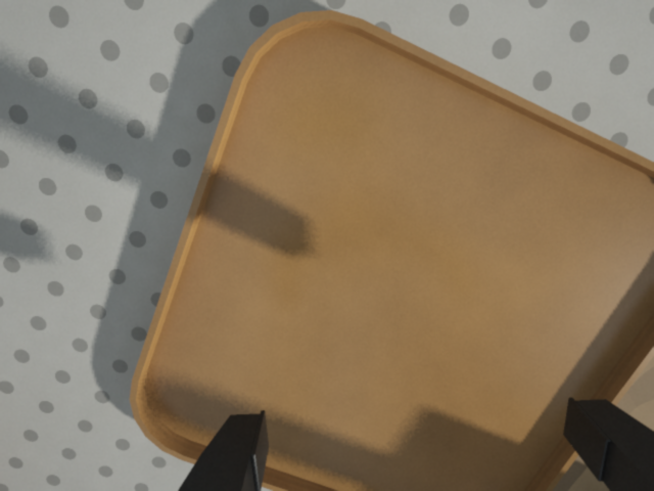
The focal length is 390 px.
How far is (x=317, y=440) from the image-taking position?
0.17 metres

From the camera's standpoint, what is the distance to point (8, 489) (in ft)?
0.58

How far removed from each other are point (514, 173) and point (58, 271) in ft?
0.55

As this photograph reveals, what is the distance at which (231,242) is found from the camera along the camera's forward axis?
0.14 m

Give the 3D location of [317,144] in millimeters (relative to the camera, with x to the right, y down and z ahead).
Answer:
(-3, -34, 132)

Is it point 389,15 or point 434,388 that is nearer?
point 389,15

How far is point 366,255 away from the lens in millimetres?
143

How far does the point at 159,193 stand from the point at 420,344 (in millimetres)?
112

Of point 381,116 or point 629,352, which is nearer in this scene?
point 381,116

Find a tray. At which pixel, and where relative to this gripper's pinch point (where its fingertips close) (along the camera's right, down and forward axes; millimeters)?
(398, 272), offset (2, -39, 36)

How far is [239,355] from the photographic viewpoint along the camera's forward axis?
0.15 meters

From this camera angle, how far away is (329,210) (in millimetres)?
138

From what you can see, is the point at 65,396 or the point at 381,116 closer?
the point at 381,116

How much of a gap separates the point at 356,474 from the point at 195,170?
0.467 feet

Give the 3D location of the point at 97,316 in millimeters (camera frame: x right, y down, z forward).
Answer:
(-89, 28, 153)

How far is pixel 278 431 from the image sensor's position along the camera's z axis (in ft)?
0.54

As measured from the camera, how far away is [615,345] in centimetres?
15.3

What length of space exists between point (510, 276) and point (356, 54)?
0.311ft
